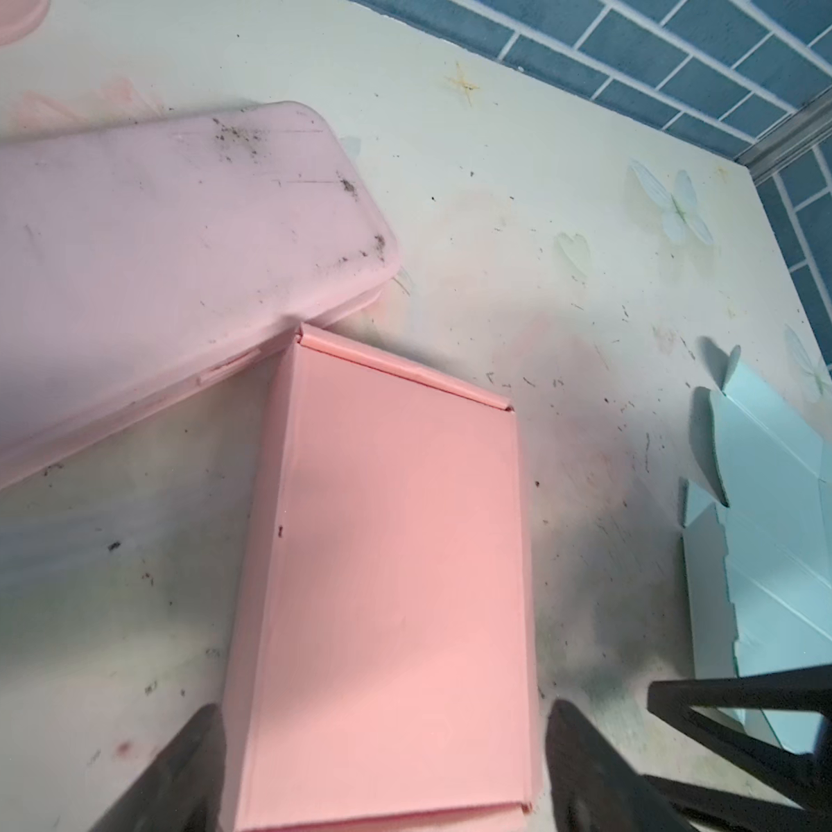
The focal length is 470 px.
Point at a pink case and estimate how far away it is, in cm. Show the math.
Position in the image: (9, 296)
Opposite edges: (45, 140), (97, 439)
Apparent size = sqrt((97 - 45)**2 + (439 - 140)**2) = 303 px
Actual size ~ 9.8 cm
Depth = focal length * actual size / apparent size = 470 * 9.8 / 303 = 15.2 cm
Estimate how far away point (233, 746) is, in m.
0.139
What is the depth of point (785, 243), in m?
0.605
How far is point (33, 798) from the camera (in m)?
0.140
